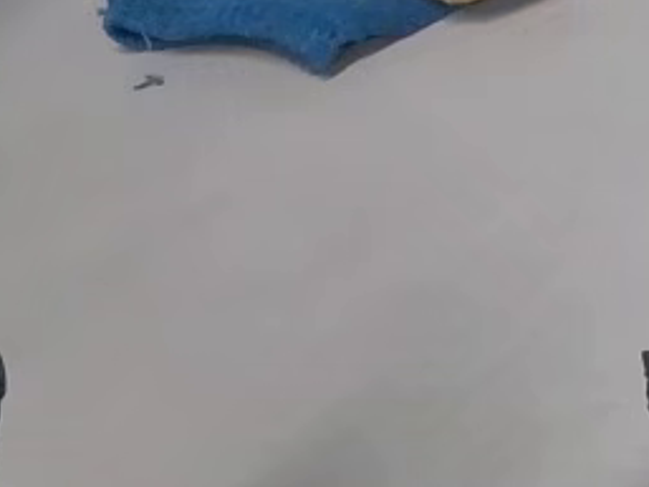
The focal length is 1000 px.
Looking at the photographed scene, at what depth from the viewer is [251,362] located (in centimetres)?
18.3

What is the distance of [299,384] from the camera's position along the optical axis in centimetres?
17.7

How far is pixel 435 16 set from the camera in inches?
10.40

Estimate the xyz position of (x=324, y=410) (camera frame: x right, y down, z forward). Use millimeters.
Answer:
(0, 29, 172)

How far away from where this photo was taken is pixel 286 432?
0.555 feet

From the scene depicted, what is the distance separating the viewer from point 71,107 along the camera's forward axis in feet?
0.859

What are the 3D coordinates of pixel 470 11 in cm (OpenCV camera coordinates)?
(3.8, -6.0, 26.6)

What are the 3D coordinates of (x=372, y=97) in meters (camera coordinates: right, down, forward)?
(0.011, -0.035, 0.244)

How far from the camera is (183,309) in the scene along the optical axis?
0.647ft

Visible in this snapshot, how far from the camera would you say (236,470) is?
16.4 cm

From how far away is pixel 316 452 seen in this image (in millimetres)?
165

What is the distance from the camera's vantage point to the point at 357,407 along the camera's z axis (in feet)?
0.563
